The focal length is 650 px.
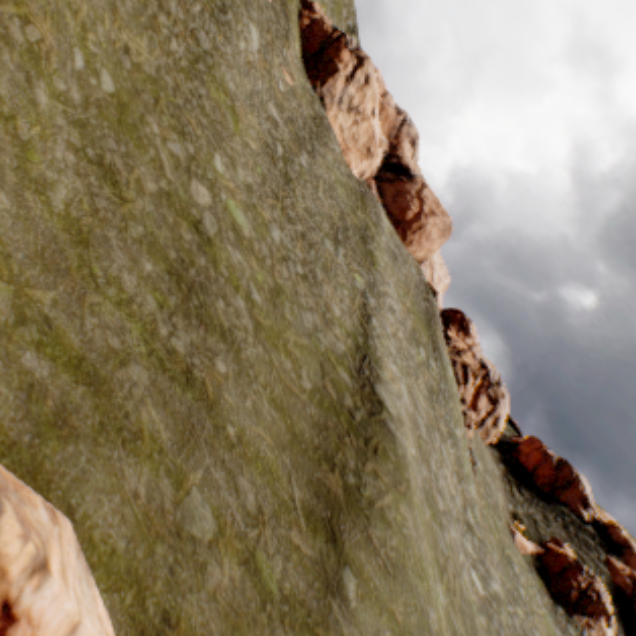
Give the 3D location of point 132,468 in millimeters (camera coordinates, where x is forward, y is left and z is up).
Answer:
(15277, 4307, -3350)

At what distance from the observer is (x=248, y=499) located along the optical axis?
18765mm

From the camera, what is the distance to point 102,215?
1874cm

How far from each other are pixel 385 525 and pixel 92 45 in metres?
20.2

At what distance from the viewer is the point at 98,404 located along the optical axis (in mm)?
15245

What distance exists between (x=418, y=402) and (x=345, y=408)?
12048mm

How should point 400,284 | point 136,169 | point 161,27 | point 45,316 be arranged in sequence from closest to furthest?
point 45,316, point 136,169, point 161,27, point 400,284

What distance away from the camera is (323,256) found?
35156 mm

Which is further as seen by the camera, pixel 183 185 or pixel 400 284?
pixel 400 284

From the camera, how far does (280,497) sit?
20290mm

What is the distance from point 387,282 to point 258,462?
2564 cm

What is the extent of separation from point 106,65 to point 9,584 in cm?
1880

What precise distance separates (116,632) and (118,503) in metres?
2.44

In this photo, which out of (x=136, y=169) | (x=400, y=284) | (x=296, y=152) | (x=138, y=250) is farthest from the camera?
(x=400, y=284)

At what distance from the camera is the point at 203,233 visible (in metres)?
24.0

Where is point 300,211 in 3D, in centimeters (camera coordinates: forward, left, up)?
(3554, 104, 603)

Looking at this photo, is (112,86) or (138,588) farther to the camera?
(112,86)

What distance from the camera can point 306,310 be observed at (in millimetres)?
29788

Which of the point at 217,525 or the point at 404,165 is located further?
the point at 404,165

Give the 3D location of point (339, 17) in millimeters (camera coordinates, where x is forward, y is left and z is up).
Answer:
(70547, -2423, 34700)

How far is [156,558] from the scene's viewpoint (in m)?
14.7

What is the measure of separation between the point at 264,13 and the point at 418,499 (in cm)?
3184

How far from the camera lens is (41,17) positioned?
18.9 metres
